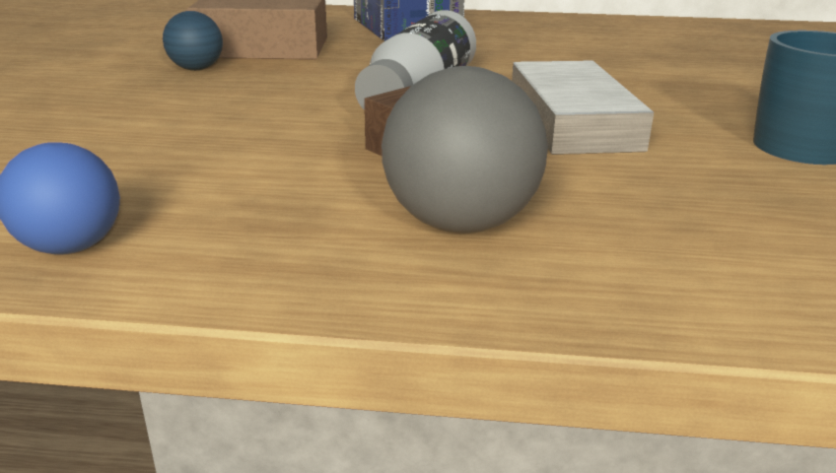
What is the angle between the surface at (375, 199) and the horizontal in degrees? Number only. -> 0
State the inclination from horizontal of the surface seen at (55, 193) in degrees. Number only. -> 63
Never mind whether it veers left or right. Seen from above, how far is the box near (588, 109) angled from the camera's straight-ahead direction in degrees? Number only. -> 6
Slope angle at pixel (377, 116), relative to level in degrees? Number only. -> 90
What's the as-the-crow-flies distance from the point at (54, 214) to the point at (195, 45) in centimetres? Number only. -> 25.7
